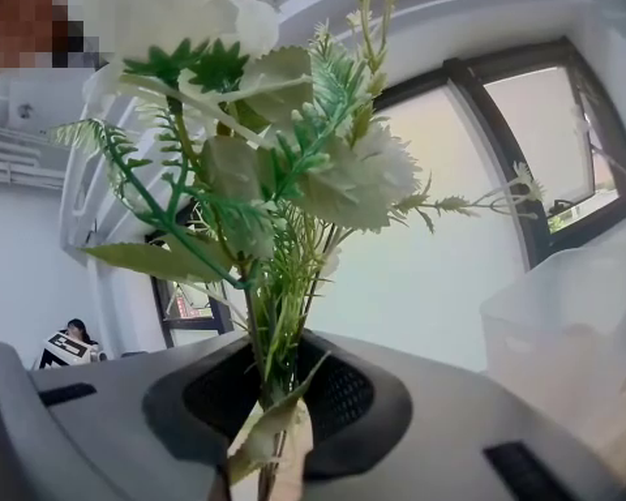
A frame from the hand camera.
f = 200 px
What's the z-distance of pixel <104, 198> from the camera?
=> Its depth is about 37.0 in.
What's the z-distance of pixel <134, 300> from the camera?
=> Its depth is about 49.8 in.
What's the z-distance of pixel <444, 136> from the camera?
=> Its depth is about 27.5 in.
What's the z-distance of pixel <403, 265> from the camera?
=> Its depth is about 32.4 in.
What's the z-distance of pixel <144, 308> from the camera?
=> Its depth is about 52.0 in.
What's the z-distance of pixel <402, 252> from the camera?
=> Its depth is about 32.3 in.
